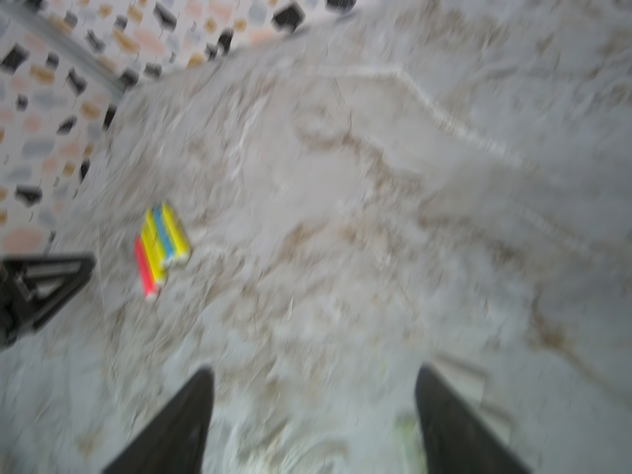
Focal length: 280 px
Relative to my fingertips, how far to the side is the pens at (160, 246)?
22 cm left
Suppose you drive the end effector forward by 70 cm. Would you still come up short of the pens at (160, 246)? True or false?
false
